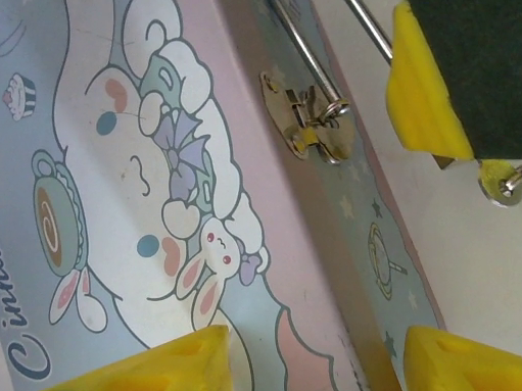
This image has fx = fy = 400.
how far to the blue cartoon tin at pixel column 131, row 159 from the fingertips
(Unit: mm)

67 millimetres

